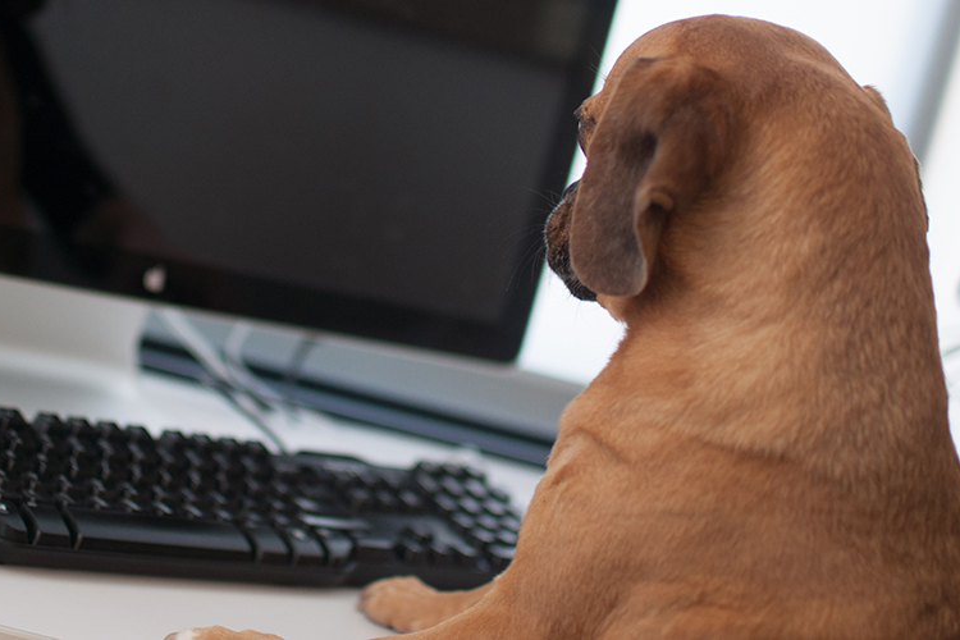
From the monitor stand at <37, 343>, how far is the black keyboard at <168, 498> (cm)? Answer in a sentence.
A straight line from the monitor stand at <37, 343> to the black keyboard at <168, 498> would be 35.2 cm long.
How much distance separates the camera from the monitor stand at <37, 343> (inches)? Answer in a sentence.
From the viewpoint of this photo, the monitor stand at <37, 343> is 41.8 in away.
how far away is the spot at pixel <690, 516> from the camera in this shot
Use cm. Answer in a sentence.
The depth of the spot at pixel <690, 516> is 65.9 cm.
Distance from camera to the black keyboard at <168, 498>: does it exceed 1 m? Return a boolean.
False
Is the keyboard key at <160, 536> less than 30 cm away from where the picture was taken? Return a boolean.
False
